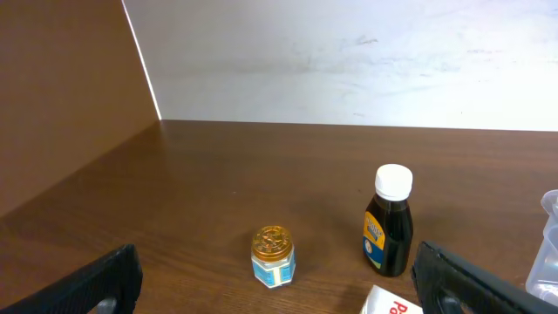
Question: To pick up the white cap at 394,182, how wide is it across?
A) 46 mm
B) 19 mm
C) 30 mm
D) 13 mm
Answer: C

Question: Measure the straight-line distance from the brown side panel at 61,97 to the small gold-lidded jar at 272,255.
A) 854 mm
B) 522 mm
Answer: B

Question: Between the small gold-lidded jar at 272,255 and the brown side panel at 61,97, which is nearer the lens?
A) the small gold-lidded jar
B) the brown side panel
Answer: A

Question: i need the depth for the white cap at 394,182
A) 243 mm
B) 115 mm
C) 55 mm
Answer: A

